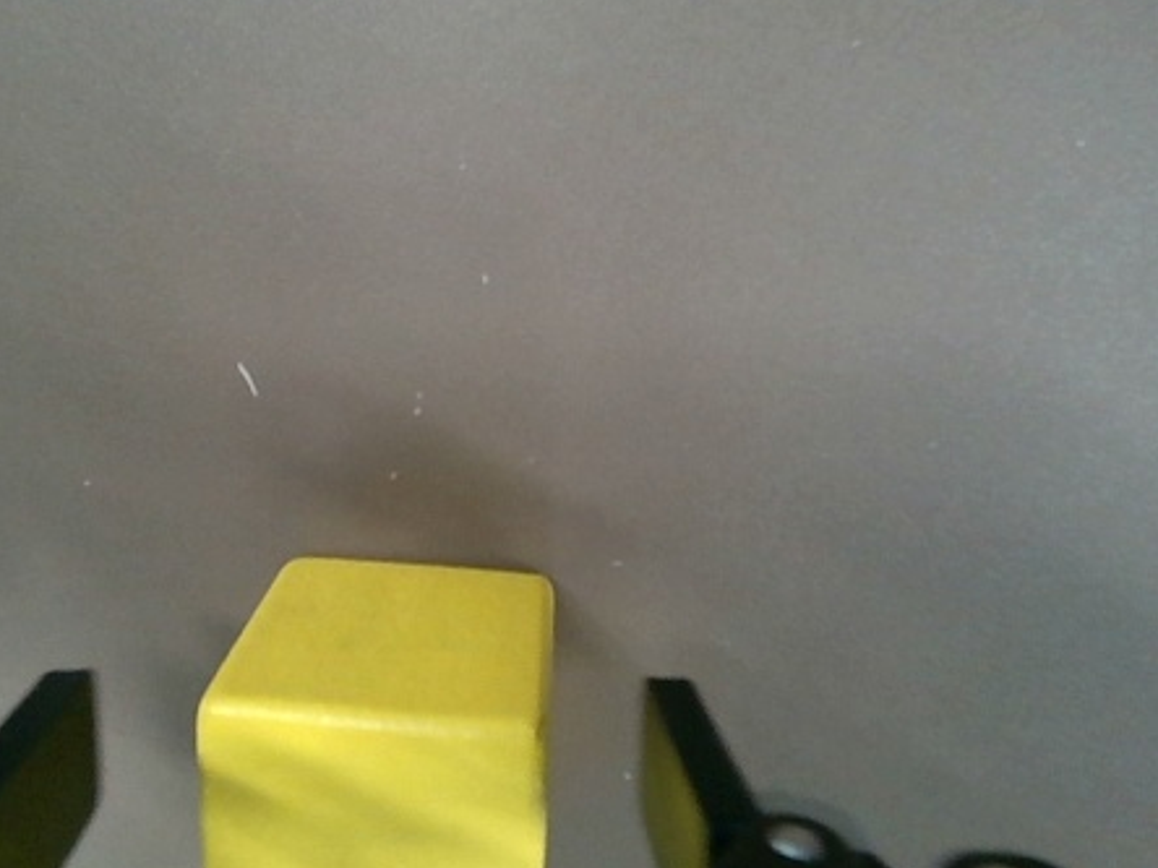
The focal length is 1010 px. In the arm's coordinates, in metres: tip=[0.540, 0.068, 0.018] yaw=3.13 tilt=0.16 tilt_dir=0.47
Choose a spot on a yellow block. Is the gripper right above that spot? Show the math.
Yellow block: at (371, 728)
Going straight down, the gripper lands at: (378, 710)
Error right in the picture ≈ 0.003 m
Error up in the picture ≈ 0.010 m
Picture right, in the arm's axes = (cos(yaw), sin(yaw)) = (cos(3.13), sin(3.13)) = (-1.000, 0.012)
Picture up, in the arm's axes = (-sin(yaw), cos(yaw)) = (-0.012, -1.000)
Move = error right * picture right + error up * picture up = 0.003 * (-1.000, 0.012) + 0.010 * (-0.012, -1.000) = (-0.003, -0.010) m
New position = tip + move = (0.540, 0.068) + (-0.003, -0.010) = (0.537, 0.058) m
Length of the move = sqrt((-0.003)^2 + (-0.010)^2) = 0.010 m
Lined up (within 0.02 m)? 0.010 < 0.02, so yes
